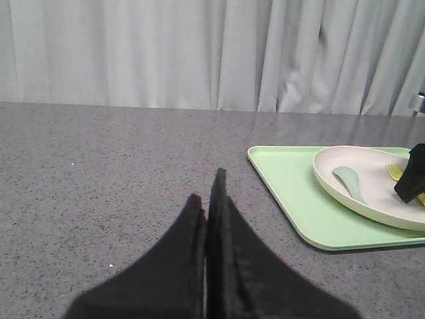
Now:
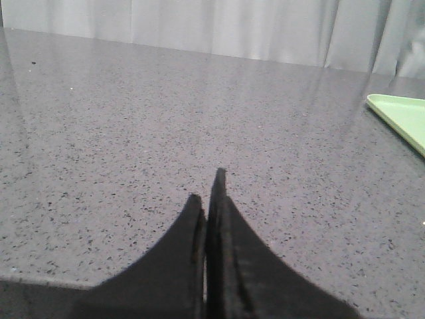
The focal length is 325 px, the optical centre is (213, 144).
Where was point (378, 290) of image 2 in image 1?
out of view
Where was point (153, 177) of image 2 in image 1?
[44, 299]
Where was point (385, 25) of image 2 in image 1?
[262, 72]
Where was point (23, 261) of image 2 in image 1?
out of view
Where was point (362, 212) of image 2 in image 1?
hidden
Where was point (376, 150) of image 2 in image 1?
[249, 214]
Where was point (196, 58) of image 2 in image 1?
[93, 113]
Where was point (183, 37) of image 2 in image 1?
[78, 91]
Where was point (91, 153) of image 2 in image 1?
out of view
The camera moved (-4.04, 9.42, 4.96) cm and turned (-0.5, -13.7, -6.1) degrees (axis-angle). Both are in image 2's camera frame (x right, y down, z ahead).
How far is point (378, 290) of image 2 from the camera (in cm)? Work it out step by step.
In image 1: out of view, so can't triangulate
Depth by eye ≈ 19.0 cm
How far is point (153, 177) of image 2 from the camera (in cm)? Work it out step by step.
In image 1: (44, 299)
Lens distortion: small
Corrected for the turn = (44, 299) rotated by (0.5, 13.7, 6.1) degrees = (120, 268)
Parallax in y = 268 − 177 = 91 px
Pixels from centre = 268 − 144 = 124 px
Depth = (focal length × move down − pixels from centre × move ahead) ÷ parallax = (325 × 9.42 − 124 × 4.96) ÷ 91 = (3061.5 − 615.04) ÷ 91 = 2446.46 ÷ 91 = 26.9 cm
